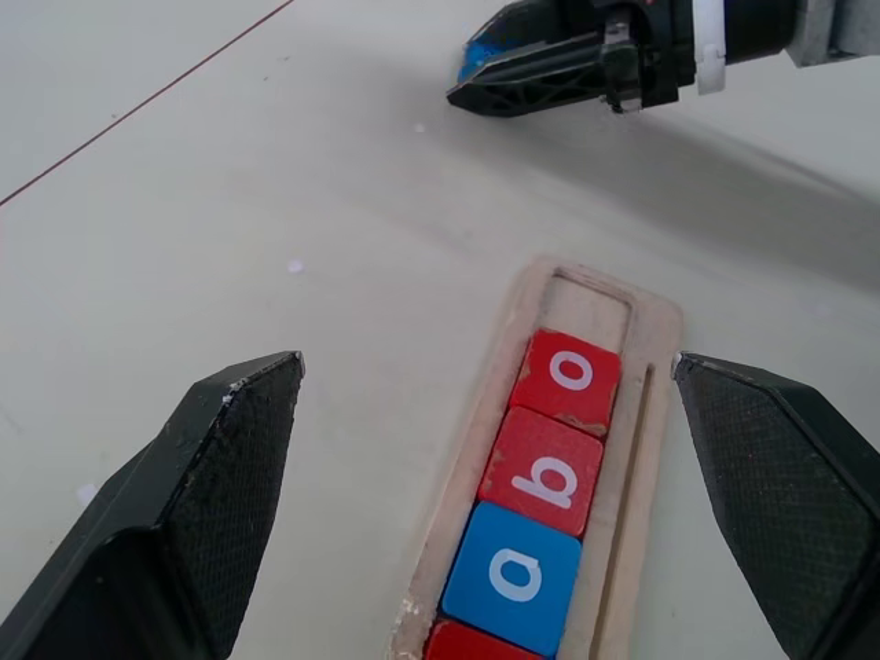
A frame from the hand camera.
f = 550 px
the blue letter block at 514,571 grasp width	3.0cm
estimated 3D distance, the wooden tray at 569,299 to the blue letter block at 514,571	10.0cm
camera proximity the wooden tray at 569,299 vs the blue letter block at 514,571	The blue letter block
